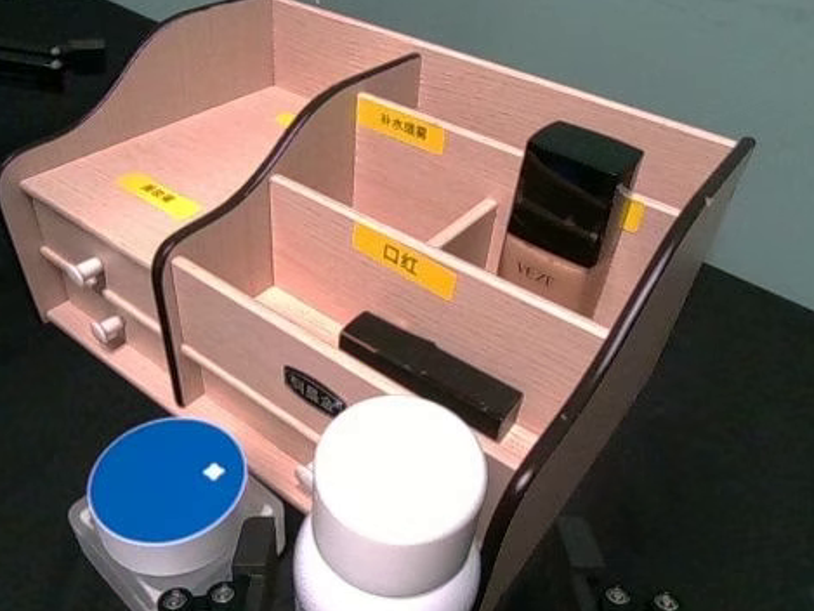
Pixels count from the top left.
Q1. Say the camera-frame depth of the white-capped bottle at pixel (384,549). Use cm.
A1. ~12.7 centimeters

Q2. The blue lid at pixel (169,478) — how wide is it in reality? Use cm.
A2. ~5.3 centimeters

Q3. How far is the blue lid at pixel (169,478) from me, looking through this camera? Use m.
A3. ~0.233 meters

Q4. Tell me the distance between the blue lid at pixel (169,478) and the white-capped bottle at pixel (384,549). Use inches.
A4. ~5.1 inches

